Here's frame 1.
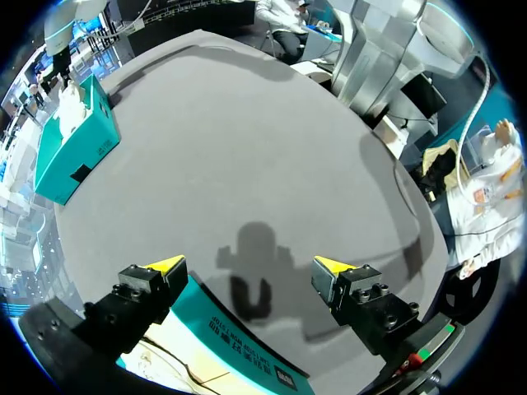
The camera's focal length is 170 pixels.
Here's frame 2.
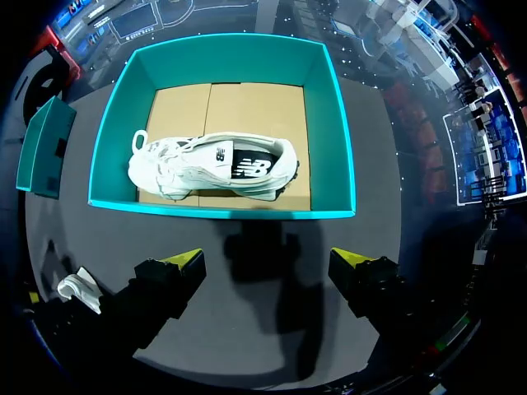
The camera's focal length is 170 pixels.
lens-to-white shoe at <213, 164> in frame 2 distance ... 0.218 meters.
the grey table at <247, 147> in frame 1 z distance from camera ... 0.372 meters.
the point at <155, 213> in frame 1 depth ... 0.312 meters.
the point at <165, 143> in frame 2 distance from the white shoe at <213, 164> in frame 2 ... 0.101 meters.
